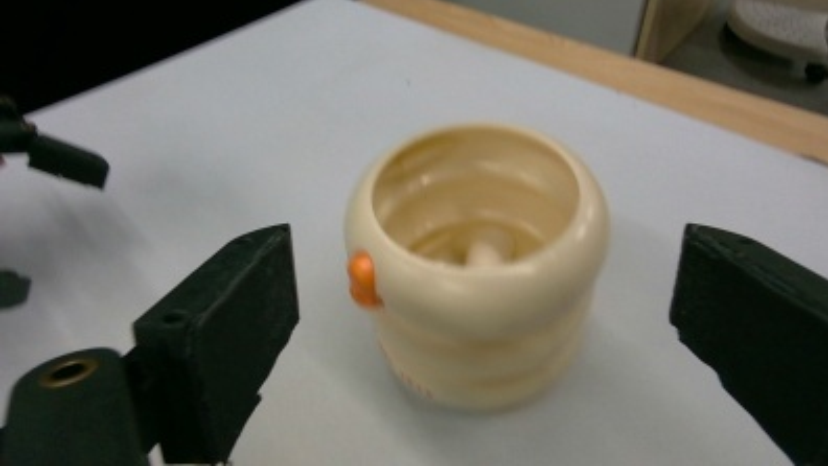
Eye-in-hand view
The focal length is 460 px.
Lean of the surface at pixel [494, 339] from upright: 4 degrees
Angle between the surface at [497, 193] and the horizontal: 82 degrees
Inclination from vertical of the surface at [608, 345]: 90 degrees
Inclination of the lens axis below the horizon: 48 degrees
